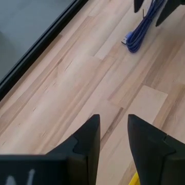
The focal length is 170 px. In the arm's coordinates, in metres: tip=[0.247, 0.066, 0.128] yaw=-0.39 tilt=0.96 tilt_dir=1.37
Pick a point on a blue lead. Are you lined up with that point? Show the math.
Blue lead: pixel (137, 33)
Spot straight below the gripper: (134, 163)
Error right in the picture ≈ 0.032 m
Error up in the picture ≈ 0.229 m
Picture right, in the arm's axes = (cos(yaw), sin(yaw)) = (cos(-0.39), sin(-0.39)) = (0.925, -0.380)
Picture up, in the arm's axes = (-sin(yaw), cos(yaw)) = (0.380, 0.925)
Move = error right × picture right + error up × picture up = 0.032 × (0.925, -0.380) + 0.229 × (0.380, 0.925) = (0.117, 0.200) m
Target = tip + move = (0.247, 0.066) + (0.117, 0.200) = (0.364, 0.266) m
Distance to move = √(0.117² + 0.200²) = 0.232 m
Lined up (within 0.02 m)? 0.232 ≥ 0.02, so no
